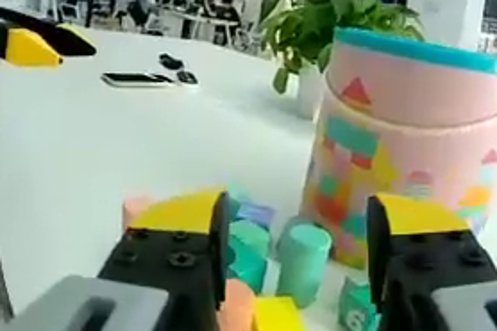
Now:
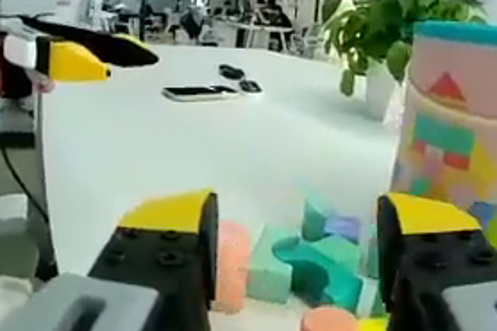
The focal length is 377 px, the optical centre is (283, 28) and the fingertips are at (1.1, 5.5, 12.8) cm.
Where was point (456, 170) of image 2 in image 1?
[361, 170]
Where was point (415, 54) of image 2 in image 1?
[334, 58]
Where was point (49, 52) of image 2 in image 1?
[6, 38]
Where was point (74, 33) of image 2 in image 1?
[28, 20]
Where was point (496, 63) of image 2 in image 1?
[403, 73]
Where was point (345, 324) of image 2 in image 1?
[244, 298]
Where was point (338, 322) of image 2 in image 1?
[239, 296]
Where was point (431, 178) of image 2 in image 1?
[340, 175]
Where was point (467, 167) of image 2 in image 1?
[369, 167]
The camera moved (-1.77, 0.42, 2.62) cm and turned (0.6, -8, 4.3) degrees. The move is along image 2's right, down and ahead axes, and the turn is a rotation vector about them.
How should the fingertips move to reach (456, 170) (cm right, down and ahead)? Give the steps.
Match in image 1: (361, 170)
Lens distortion: too large to triangulate
Depth by eye ~ 24.1 cm
Right of the camera ~ 12.7 cm
Down from the camera ~ 10.4 cm
Offset = (right, down, depth) - fingertips = (12.7, 10.4, 24.1) - (1.1, 5.5, 12.8) = (11.6, 4.9, 11.3) cm
Would the fingertips close on that exact spot? no
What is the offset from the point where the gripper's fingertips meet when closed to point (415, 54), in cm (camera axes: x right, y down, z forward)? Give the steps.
Match in image 1: (334, 58)
Lens distortion: too large to triangulate
Depth by eye ~ 31.0 cm
Right of the camera ~ 11.4 cm
Down from the camera ~ 2.3 cm
Offset = (right, down, depth) - fingertips = (11.4, 2.3, 31.0) - (1.1, 5.5, 12.8) = (10.3, -3.2, 18.2) cm
Would the fingertips close on that exact spot? no
